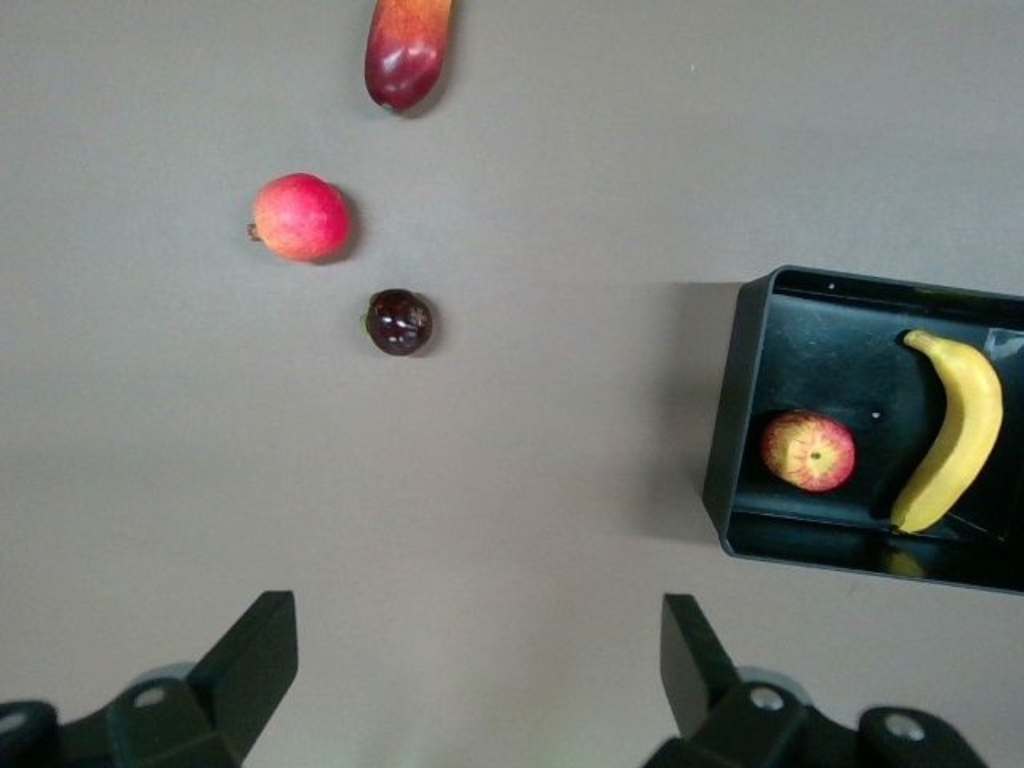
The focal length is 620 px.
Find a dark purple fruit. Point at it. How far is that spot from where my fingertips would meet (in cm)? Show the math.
Where the fingertips would meet: pixel (478, 625), depth ~ 16.4 cm
Dark purple fruit: pixel (399, 322), depth ~ 54.7 cm
Forward = object depth - fingertip depth = 54.7 - 16.4 = 38.3 cm
Right of the fingertips ~ -9.4 cm
Down from the fingertips ~ -12.3 cm
Total distance = sqrt(forward**2 + right**2 + down**2) = sqrt(38.3**2 + (-9.4)**2 + (-12.3)**2) = 41.3 cm
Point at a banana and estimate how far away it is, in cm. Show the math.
Position in the image: (951, 426)
Opposite edges: (943, 515), (955, 341)
Size in the image = sqrt((955 - 943)**2 + (515 - 341)**2) = 174 px
Real size ~ 15.9 cm
Depth = focal length * real size / size in the image = 620 * 15.9 / 174 = 56.7 cm
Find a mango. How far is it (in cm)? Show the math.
Position in the image: (405, 48)
Opposite edges: (367, 47), (443, 59)
Size in the image = sqrt((443 - 367)**2 + (59 - 47)**2) = 77 px
Real size ~ 6.3 cm
Depth = focal length * real size / size in the image = 620 * 6.3 / 77 = 50.7 cm
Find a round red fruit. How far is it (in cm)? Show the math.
Position in the image: (301, 216)
Opposite edges: (254, 208), (349, 227)
Size in the image = sqrt((349 - 254)**2 + (227 - 208)**2) = 97 px
Real size ~ 8.0 cm
Depth = focal length * real size / size in the image = 620 * 8.0 / 97 = 51.1 cm
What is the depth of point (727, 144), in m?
0.565
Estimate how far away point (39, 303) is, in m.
0.610
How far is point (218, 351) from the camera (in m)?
0.612
